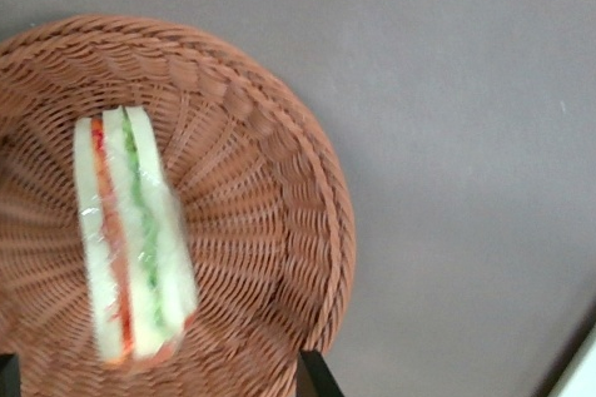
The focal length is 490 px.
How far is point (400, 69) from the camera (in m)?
0.33
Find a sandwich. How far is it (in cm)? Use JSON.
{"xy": [132, 236], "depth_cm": 26.1}
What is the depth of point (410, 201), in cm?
35.2
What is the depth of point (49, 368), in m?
0.35
